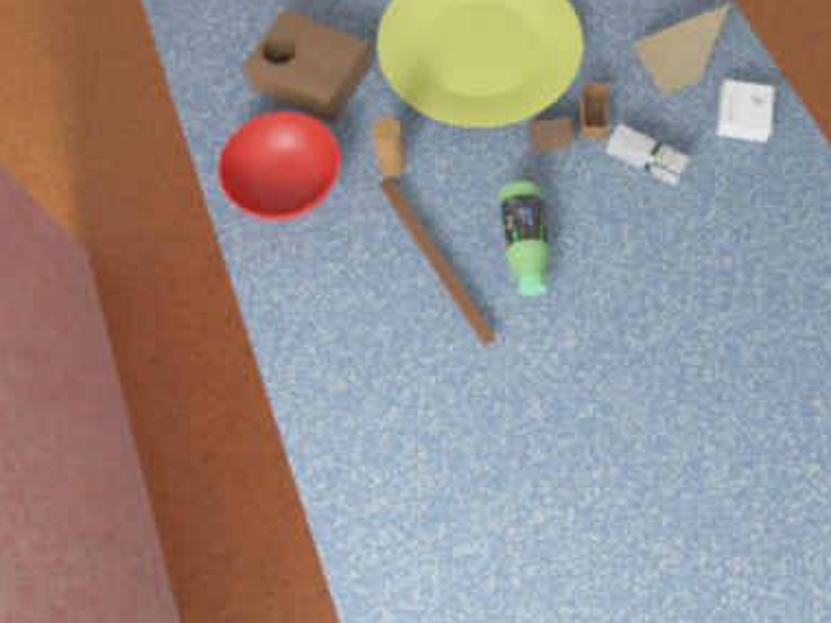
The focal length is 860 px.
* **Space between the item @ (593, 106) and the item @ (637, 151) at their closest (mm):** 9
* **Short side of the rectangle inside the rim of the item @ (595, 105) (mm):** 28
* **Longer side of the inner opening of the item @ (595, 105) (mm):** 62
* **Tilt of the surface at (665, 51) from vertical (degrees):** 0
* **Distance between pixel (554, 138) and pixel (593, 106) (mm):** 87
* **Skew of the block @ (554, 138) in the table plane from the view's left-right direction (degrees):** 5
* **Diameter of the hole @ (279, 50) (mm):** 43
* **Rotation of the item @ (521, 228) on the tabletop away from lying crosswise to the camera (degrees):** 86
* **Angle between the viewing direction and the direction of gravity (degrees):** 21
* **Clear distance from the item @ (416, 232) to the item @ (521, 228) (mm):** 51
